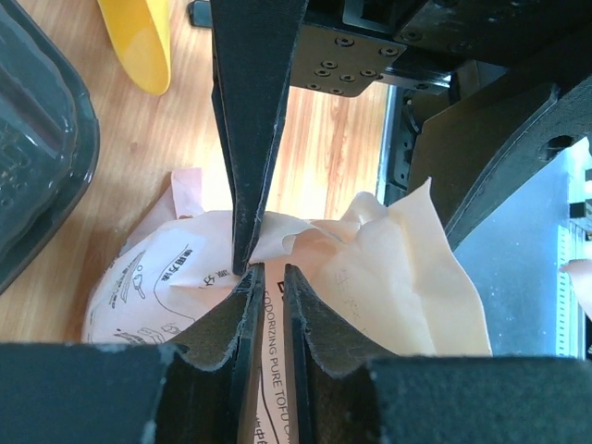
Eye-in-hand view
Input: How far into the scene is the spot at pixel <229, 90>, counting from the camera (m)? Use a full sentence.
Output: From the lens, the spot at pixel <229, 90> is about 0.105 m away.
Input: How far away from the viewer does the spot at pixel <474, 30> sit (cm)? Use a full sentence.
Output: Looking through the camera, the spot at pixel <474, 30> is about 11.0 cm away.
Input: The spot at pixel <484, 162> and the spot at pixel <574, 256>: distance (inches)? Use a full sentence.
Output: The straight-line distance between the spot at pixel <484, 162> and the spot at pixel <574, 256> is 31.3 in.
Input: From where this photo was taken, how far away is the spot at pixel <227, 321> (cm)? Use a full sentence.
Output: Relative to the camera, the spot at pixel <227, 321> sits at a depth of 8.9 cm.
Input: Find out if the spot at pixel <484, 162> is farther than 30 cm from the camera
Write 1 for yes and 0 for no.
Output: 0
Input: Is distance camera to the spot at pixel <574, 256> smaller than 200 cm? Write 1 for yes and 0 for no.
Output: 1
